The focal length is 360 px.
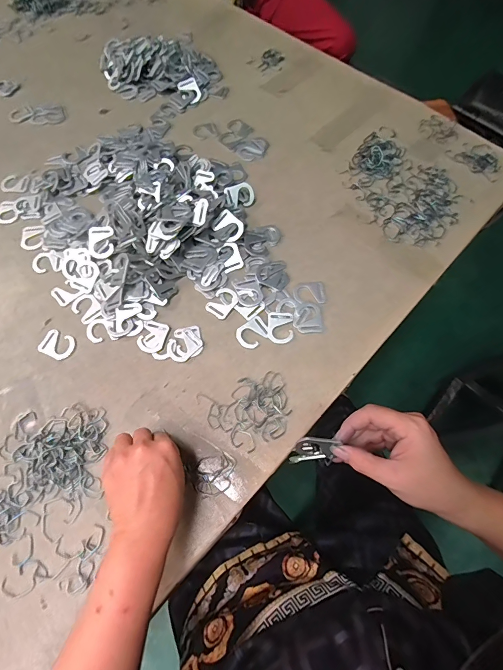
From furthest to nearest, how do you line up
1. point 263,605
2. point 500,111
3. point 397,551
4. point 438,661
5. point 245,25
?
point 500,111
point 245,25
point 397,551
point 263,605
point 438,661

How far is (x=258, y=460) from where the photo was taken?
0.427m

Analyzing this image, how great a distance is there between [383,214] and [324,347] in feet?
0.817

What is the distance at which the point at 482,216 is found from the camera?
0.575 m

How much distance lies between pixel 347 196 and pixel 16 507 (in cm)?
62.0

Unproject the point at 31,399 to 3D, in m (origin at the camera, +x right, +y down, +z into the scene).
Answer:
(-0.277, 0.081, 0.459)

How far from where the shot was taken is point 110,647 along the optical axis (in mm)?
274

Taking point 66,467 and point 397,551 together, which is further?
point 397,551

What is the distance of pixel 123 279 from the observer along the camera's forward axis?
1.580 ft

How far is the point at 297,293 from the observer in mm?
515

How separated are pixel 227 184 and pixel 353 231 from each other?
8.39 inches

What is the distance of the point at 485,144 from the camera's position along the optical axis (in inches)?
24.55

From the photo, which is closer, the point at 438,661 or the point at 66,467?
the point at 438,661

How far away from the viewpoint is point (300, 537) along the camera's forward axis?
480 mm

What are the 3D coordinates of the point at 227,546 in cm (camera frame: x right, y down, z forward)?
(-3.2, 28.6, 49.3)

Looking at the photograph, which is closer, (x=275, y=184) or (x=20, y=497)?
(x=20, y=497)

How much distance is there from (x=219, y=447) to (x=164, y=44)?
0.741m

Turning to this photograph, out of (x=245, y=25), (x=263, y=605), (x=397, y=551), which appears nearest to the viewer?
(x=263, y=605)

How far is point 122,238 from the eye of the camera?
0.526 m

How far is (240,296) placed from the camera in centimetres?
50.9

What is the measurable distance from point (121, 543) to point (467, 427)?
4.241 feet

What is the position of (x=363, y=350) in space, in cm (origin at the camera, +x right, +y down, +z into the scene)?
(14.8, 2.0, 48.4)

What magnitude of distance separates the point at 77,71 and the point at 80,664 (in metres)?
0.907
